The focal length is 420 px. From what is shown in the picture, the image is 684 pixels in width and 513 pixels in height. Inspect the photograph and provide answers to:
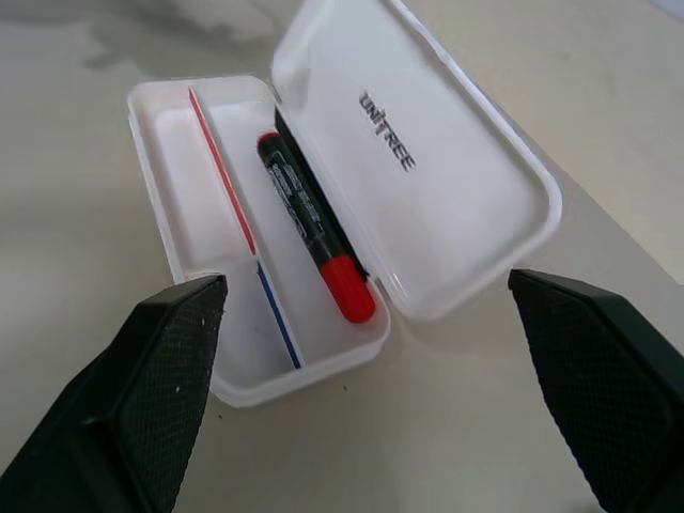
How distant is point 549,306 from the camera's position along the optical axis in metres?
0.09

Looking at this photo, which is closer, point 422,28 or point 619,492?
point 619,492

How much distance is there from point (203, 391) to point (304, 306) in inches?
4.87

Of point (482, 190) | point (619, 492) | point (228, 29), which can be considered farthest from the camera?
point (228, 29)

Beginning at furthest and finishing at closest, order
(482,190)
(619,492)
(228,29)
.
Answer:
(228,29)
(482,190)
(619,492)

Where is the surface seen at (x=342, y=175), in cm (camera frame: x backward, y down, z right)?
(-22.6, -4.3, 0.4)

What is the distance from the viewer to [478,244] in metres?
0.17

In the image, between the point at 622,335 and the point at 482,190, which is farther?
the point at 482,190

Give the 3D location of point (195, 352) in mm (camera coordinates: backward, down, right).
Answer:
(-81, 18, -27)

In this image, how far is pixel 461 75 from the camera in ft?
0.55

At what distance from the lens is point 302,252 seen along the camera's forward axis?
0.736 ft

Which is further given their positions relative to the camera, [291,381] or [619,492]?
[291,381]

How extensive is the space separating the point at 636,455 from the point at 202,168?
0.743ft

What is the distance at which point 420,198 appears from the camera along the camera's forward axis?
0.617 ft

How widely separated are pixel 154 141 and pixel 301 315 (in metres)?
0.13

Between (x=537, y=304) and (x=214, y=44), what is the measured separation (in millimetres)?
301

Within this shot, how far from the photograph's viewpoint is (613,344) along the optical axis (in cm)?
6.6

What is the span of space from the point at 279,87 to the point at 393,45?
0.09m

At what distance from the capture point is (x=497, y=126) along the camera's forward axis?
0.16 meters

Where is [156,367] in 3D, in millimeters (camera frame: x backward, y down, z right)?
(-65, 17, -28)

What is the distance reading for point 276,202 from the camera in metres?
0.24

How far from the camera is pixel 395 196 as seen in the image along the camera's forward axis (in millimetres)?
199

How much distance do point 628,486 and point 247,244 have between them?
18.5cm
